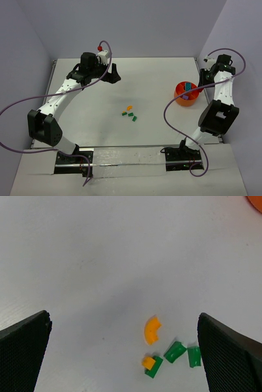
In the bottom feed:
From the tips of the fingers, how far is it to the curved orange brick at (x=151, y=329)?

approximately 25.2 centimeters

